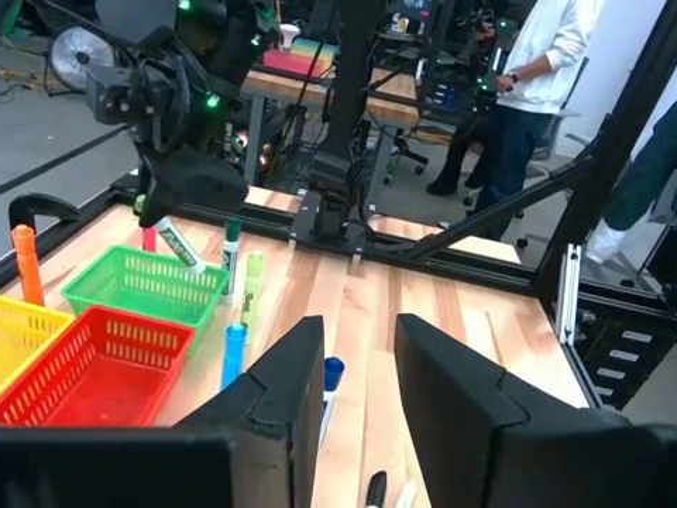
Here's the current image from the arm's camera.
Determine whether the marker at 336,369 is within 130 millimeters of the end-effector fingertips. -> No.
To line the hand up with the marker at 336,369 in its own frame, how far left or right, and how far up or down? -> Right by 1 millimeter, down by 151 millimeters.
